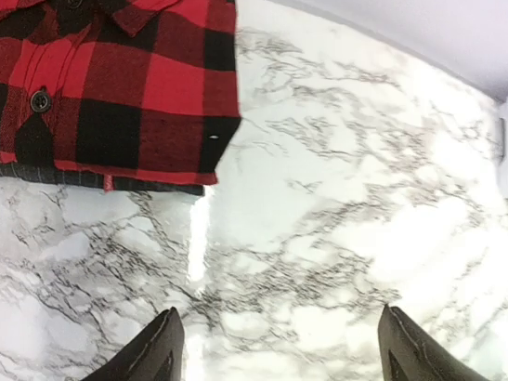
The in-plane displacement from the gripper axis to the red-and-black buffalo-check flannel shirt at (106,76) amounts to 10.2 cm to the left and 6.7 cm up.
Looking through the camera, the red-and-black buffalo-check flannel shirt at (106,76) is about 16.0 cm away.
